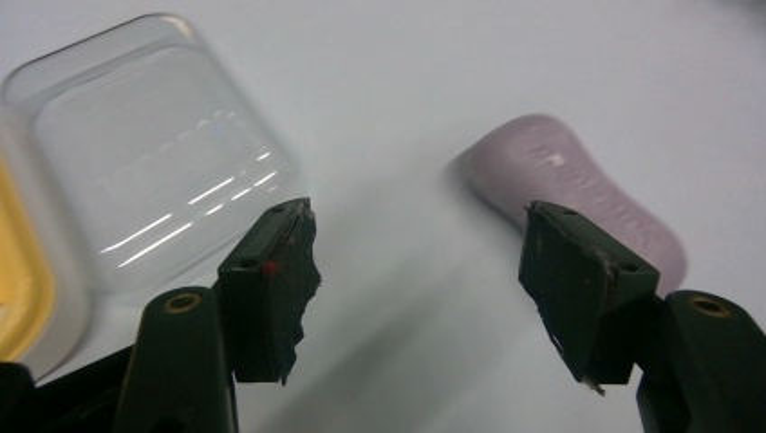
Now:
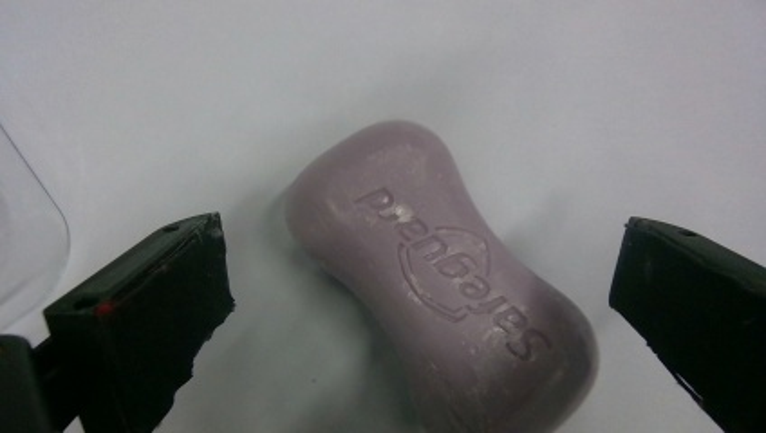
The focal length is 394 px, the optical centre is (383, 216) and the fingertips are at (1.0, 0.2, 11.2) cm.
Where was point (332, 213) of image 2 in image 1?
[512, 158]
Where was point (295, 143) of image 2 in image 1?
[456, 132]
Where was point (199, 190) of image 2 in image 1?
[396, 155]
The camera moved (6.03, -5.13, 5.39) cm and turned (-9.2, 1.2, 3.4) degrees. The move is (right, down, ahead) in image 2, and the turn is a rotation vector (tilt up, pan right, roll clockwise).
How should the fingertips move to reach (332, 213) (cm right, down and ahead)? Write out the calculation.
In image 1: (512, 158)
Lens distortion: small
Corrected for the turn = (512, 158) rotated by (9.2, -1.2, -3.4) degrees = (502, 84)
Disparity in x = 502 - 332 = 170 px
Pixels from centre = 502 - 383 = 119 px
Depth = (focal length * move right - pixels from centre * move ahead) / disparity = (394 * 6.03 - 119 * 5.39) / 170 = (2375.82 - 641.41) / 170 = 1734.41 / 170 = 10.2 cm
Right of the camera = (x - centre x) * depth / focal length = (332 - 383) * 10.2 / 394 = -1.3 cm
Down from the camera = (y - centre y) * depth / focal length = (213 - 216) * 10.2 / 394 = -0.1 cm
Offset = (right, down, depth) - fingertips = (-1.3, -0.1, 10.2) - (1.0, 0.2, 11.2) = (-2.3, -0.3, -1.0) cm
Between the fingers? maybe
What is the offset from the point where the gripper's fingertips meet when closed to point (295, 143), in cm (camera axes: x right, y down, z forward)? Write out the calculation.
In image 1: (456, 132)
Lens distortion: small
Corrected for the turn = (456, 132) rotated by (9.2, -1.2, -3.4) degrees = (444, 59)
Disparity in x = 444 - 295 = 149 px
Pixels from centre = 444 - 383 = 61 px
Depth = (focal length * move right - pixels from centre * move ahead) / disparity = (394 * 6.03 - 61 * 5.39) / 149 = (2375.82 - 328.79) / 149 = 2047.03 / 149 = 13.7 cm
Right of the camera = (x - centre x) * depth / focal length = (295 - 383) * 13.7 / 394 = -3.1 cm
Down from the camera = (y - centre y) * depth / focal length = (143 - 216) * 13.7 / 394 = -2.5 cm
Offset = (right, down, depth) - fingertips = (-3.1, -2.5, 13.7) - (1.0, 0.2, 11.2) = (-4.1, -2.7, 2.5) cm
Between the fingers? no
